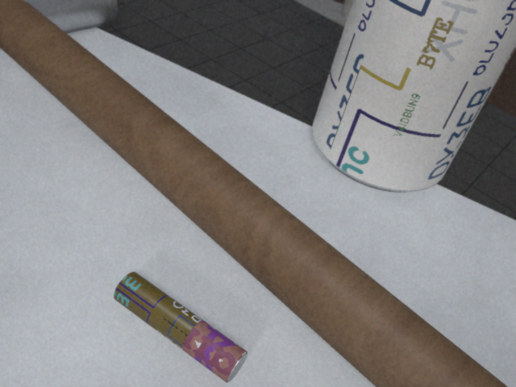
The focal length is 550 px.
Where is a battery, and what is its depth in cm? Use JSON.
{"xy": [181, 326], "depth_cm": 16.2}
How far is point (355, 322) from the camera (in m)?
0.161
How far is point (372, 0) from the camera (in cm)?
20.5
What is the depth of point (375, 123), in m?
0.223
